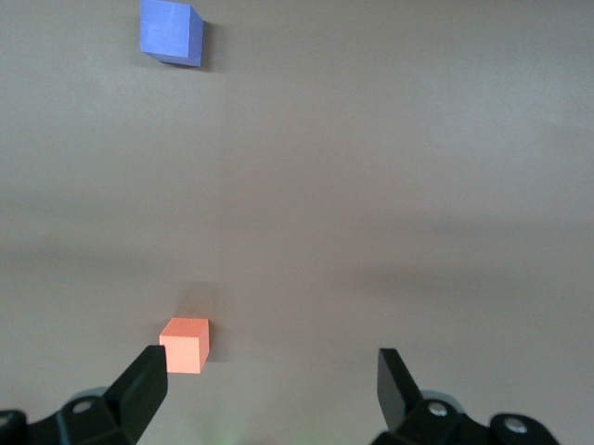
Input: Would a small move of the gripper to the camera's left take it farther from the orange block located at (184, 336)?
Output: no
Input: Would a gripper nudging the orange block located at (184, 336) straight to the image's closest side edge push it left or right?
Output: left
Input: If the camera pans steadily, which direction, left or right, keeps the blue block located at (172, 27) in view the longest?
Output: left
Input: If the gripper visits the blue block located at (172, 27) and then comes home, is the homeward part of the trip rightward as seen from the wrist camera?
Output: yes
